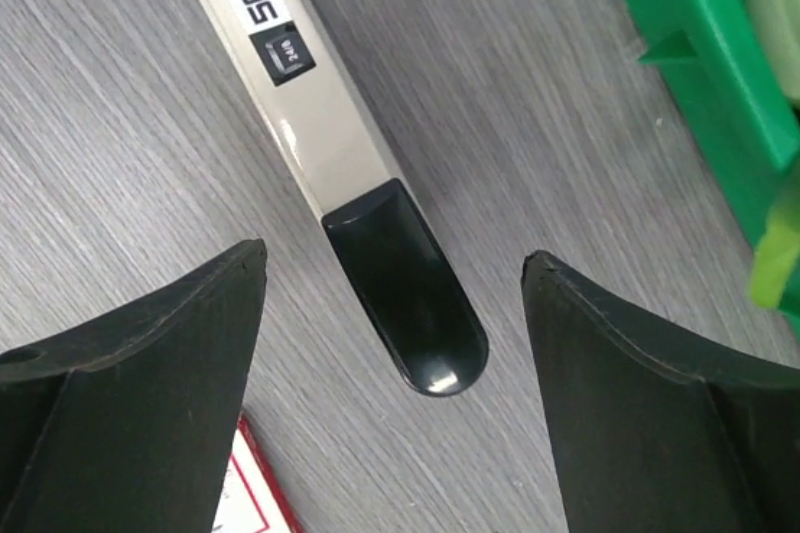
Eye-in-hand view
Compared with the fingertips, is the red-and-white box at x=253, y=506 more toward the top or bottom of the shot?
bottom
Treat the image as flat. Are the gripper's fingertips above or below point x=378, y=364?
above
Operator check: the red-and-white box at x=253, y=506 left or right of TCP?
left
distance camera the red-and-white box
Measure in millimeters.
218 millimeters
